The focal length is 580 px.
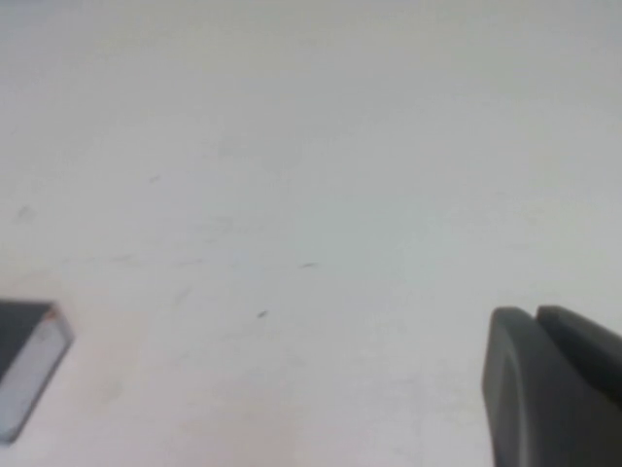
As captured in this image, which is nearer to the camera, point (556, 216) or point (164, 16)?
point (556, 216)

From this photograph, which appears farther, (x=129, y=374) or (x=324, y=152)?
(x=324, y=152)

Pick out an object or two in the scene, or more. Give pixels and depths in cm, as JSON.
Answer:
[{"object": "case", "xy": [24, 364], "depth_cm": 33.0}]

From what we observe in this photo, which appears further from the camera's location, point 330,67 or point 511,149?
point 330,67

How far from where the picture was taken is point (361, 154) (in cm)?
45.6

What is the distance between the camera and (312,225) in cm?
40.7

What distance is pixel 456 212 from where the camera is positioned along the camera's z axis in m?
0.405

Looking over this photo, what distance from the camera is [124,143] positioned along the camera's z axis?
49.1 centimetres

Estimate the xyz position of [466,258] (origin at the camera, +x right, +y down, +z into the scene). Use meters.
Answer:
(0.105, 0.012, 0.376)

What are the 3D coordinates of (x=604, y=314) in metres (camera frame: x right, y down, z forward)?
(0.173, 0.043, 0.339)

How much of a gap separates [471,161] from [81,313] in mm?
294

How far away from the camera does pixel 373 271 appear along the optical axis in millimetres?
373

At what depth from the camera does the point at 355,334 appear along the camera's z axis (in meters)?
0.341

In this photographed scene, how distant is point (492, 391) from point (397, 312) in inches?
9.15

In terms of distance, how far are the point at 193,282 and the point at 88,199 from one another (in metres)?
0.127

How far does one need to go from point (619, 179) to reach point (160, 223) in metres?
0.327

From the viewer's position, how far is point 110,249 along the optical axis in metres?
0.406

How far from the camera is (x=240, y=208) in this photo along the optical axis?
42.4cm
